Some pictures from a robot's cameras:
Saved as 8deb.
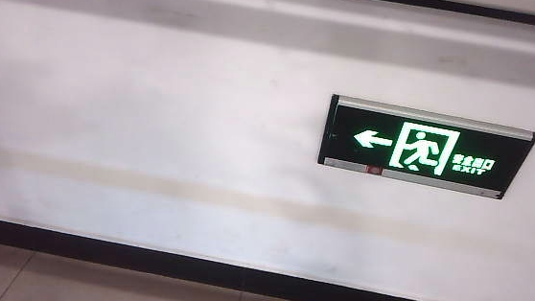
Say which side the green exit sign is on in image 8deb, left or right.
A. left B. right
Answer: B
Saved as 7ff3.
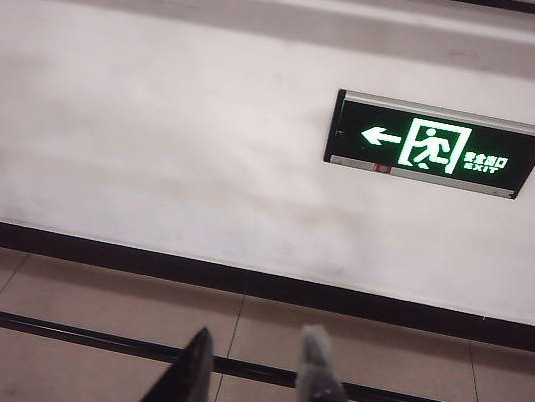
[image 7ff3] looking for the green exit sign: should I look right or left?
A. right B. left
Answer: A
